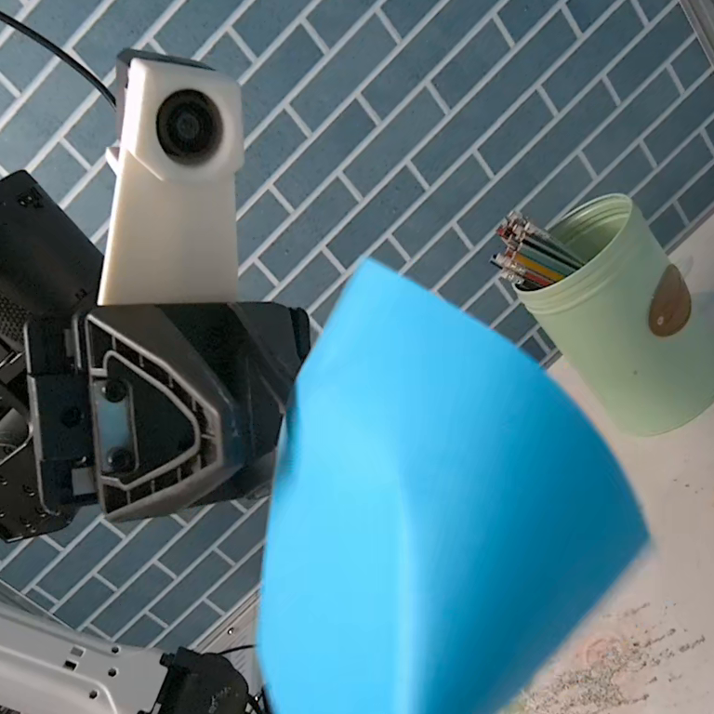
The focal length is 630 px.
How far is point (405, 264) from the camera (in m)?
0.709
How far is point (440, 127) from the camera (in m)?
0.667
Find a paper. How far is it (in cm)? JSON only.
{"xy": [427, 607], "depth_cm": 8.6}
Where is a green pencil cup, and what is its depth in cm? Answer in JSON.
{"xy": [619, 317], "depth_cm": 46.3}
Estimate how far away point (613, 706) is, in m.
0.390
